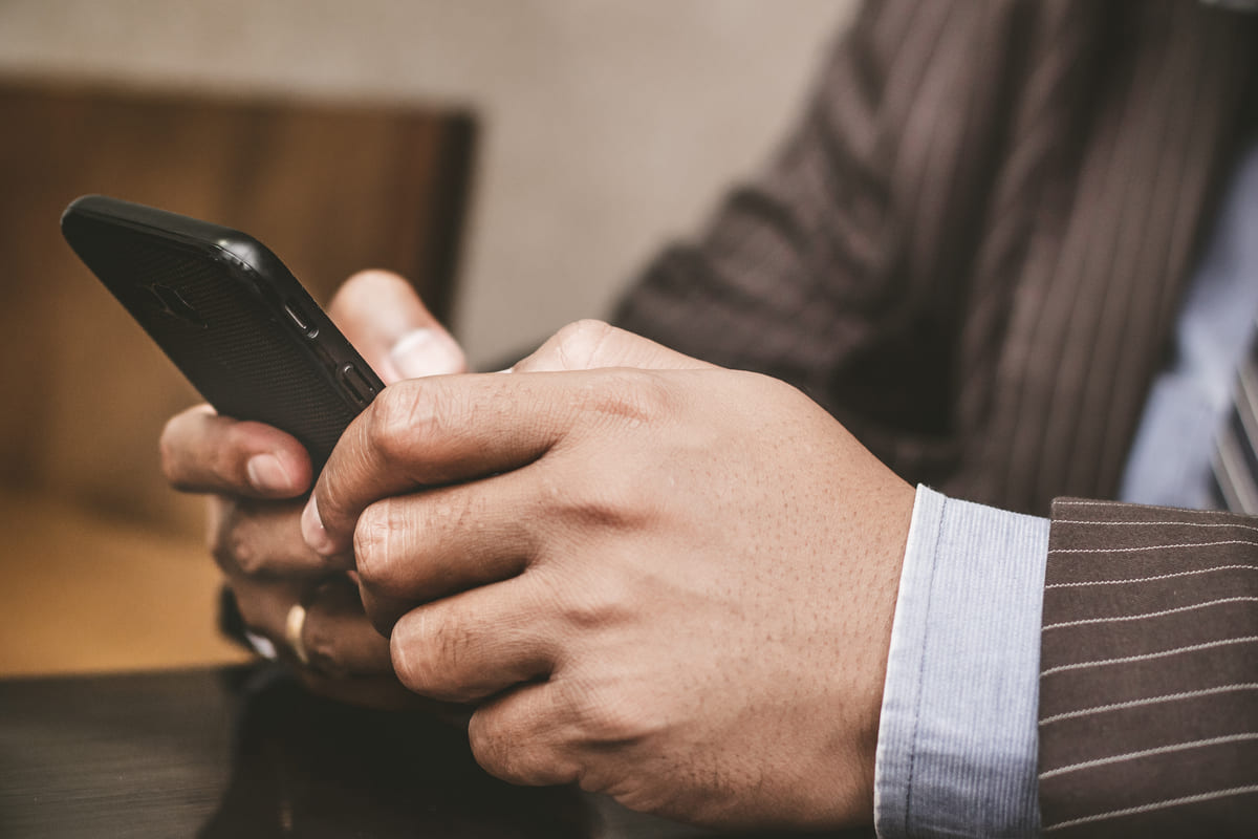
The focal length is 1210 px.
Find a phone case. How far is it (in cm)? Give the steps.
Location: (225, 319)
Opposite edges: (77, 200), (353, 416)
Apparent span = sqrt((353 - 77)^2 + (416 - 200)^2) = 350 px
Real span ≈ 8.7 cm
Distance = focal length * real span / apparent span = 1210 * 8.7 / 350 = 30.1 cm
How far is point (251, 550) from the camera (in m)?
0.350
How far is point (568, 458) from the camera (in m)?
0.277
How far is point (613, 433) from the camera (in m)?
0.280
